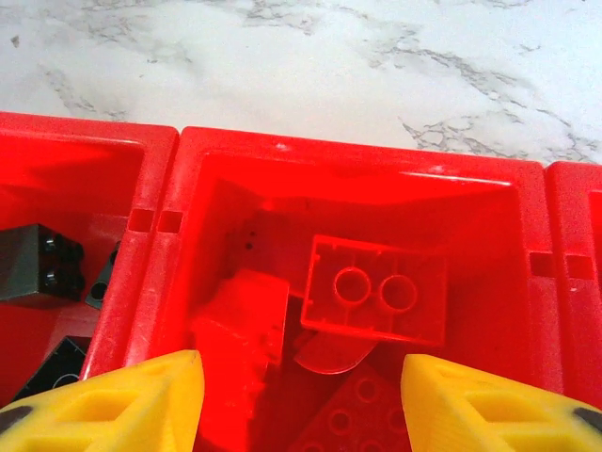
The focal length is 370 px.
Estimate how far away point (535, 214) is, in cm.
11.2
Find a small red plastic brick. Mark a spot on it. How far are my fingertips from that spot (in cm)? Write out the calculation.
Where the fingertips would meet: pixel (303, 372), depth ≈ 9.3 cm
Small red plastic brick: pixel (371, 291), depth ≈ 12.8 cm
Forward = object depth - fingertip depth = 12.8 - 9.3 = 3.5 cm
Right of the fingertips ≈ 2.4 cm
Down from the fingertips ≈ -1.5 cm
Distance = √(forward² + right² + down²) = √(3.5² + 2.4² + (-1.5)²) = 4.5 cm
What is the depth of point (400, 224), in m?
0.149
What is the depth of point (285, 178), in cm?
12.7
